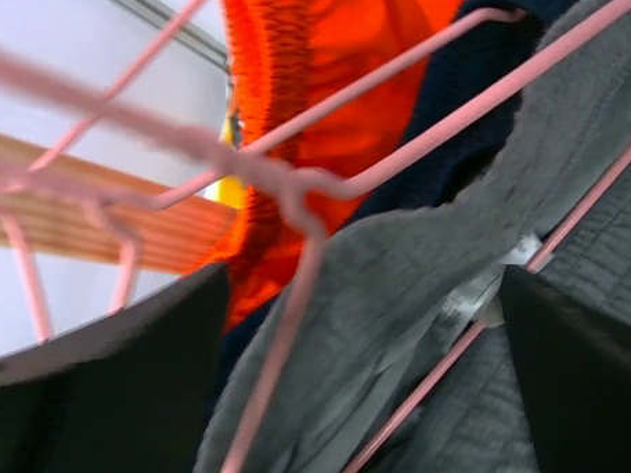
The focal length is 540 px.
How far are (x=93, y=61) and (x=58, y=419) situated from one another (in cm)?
80.7

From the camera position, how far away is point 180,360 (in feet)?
0.379

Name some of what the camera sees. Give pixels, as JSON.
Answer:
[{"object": "grey shorts", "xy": [609, 231]}, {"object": "pink hanger wire", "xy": [399, 163]}]

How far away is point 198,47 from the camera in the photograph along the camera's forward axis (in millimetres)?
877

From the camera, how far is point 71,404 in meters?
0.079

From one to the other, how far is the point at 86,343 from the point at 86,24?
801 millimetres

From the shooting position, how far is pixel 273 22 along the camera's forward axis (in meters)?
0.234

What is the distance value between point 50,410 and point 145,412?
0.099 feet

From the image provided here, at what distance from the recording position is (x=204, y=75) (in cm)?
92.6

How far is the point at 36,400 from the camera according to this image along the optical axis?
0.071 m

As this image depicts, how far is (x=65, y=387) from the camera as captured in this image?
77mm

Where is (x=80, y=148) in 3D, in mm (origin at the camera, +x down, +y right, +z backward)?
(-124, -326, -782)

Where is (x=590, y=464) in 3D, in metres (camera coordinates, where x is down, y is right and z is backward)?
(0.044, 0.054, -0.101)

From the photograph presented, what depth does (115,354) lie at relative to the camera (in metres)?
0.089
